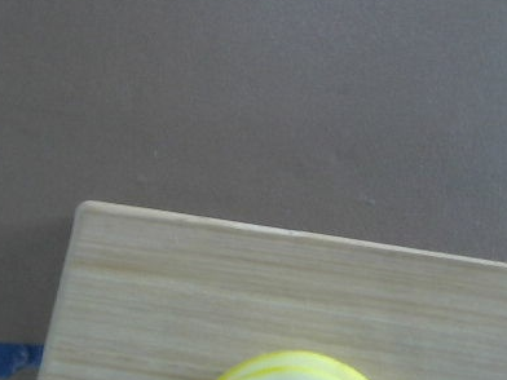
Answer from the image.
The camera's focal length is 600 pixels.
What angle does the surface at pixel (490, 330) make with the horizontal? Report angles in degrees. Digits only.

0

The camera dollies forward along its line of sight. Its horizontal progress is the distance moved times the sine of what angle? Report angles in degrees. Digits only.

14

